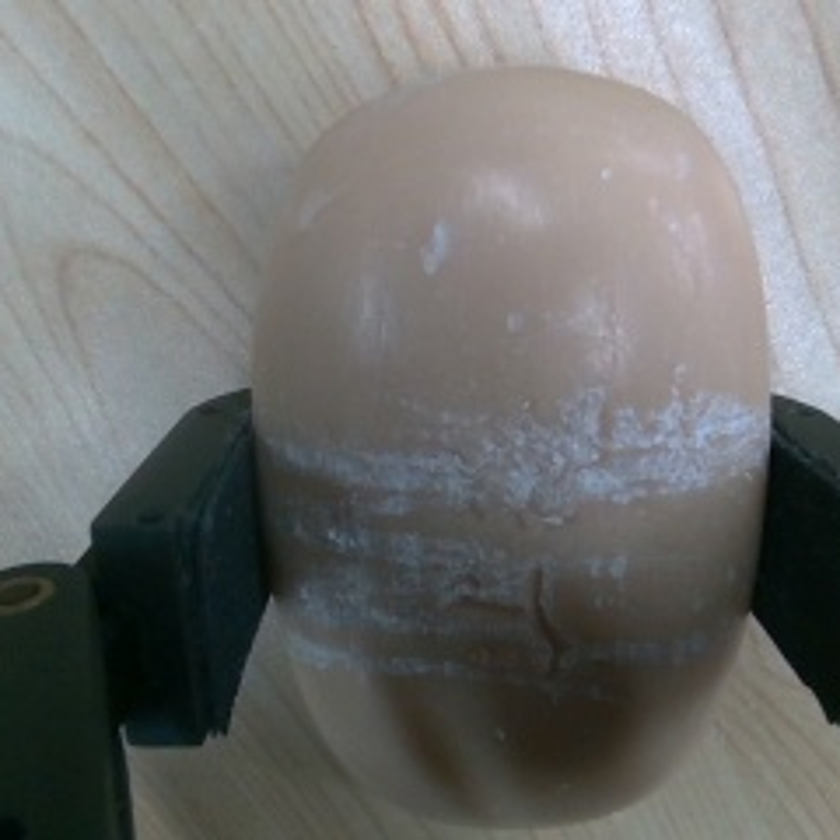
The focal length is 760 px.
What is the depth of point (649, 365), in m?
0.066
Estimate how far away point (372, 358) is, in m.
0.067
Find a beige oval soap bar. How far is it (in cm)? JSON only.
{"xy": [512, 344], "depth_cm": 6.5}
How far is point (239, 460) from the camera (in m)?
0.075
